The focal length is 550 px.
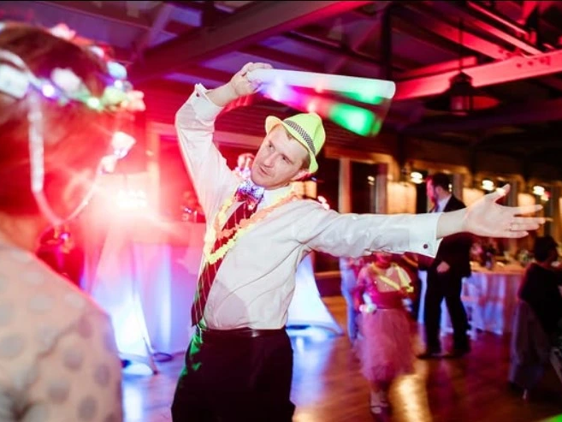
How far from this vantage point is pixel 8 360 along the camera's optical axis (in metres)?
0.65

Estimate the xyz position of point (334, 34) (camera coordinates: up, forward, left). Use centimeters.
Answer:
(224, 698, -67)

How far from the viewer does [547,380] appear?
420 centimetres

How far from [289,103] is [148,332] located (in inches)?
121

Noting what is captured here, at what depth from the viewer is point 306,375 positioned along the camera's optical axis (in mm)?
4173

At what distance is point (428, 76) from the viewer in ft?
22.3

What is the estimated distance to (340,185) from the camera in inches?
361

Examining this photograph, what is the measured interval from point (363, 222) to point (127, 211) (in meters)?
3.28

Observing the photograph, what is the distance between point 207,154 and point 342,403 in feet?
7.51

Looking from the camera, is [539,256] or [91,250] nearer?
[539,256]

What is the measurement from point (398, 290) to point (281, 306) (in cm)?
209

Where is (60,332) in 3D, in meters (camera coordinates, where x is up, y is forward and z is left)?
(-0.15, 0.68, 0.27)

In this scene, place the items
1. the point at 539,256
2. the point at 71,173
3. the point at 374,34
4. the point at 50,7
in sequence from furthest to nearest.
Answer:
the point at 374,34, the point at 50,7, the point at 539,256, the point at 71,173

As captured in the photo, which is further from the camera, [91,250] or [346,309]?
[346,309]

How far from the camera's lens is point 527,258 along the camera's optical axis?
6.60 metres

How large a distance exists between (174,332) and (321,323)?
63.4 inches

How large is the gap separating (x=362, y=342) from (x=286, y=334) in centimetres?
202

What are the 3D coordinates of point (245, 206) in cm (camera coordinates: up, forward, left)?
(1, 177, 11)

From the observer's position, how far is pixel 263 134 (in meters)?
7.92

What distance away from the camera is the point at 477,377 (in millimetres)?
4222

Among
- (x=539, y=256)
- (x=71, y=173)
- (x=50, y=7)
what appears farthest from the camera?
(x=50, y=7)

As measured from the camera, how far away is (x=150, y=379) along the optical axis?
13.0 ft
